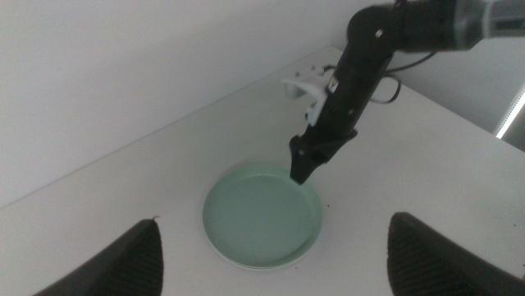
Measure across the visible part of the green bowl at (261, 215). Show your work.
Real span ≈ 19.3 cm
Edges: (215, 184), (307, 249)
Span in the image = √((307 - 215)² + (249 - 184)²) = 113 px
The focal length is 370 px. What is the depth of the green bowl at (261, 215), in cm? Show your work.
Depth = focal length × real span / span in the image = 370 × 19.3 / 113 = 63.2 cm
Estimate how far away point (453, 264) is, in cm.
8.4
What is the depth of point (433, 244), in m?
0.093
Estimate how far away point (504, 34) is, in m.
0.337
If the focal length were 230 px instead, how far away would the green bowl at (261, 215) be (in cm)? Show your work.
Depth = focal length × real span / span in the image = 230 × 19.3 / 113 = 39.3 cm
